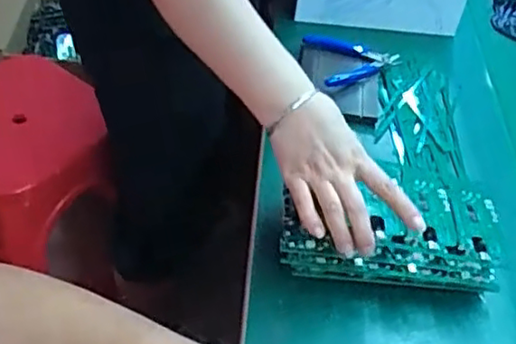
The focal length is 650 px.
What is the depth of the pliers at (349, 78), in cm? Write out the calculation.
Edges: (303, 38), (395, 63)
Physical size across the line of sight ≈ 12.5 cm
Size in the image = √((395 - 303)² + (63 - 38)²) = 95 px
Depth = focal length × physical size / size in the image = 650 × 12.5 / 95 = 85.5 cm
